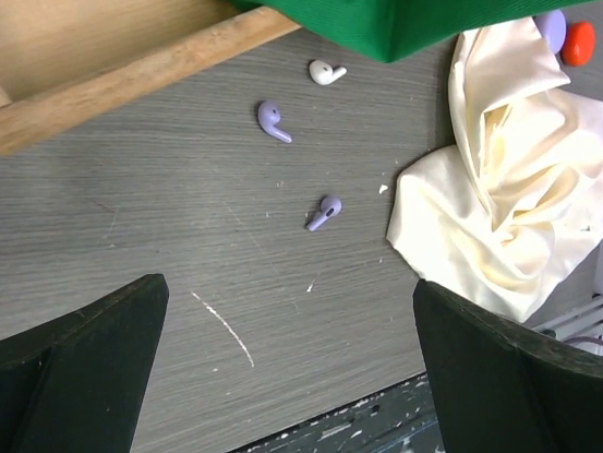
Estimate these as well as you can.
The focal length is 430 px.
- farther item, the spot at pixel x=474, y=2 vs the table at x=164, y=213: The table at x=164, y=213
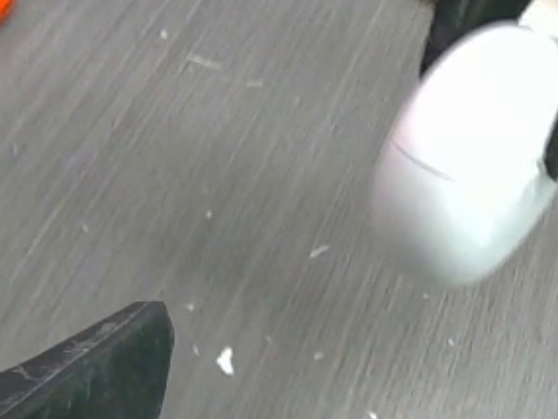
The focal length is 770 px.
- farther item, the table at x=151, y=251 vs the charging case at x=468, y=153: The table
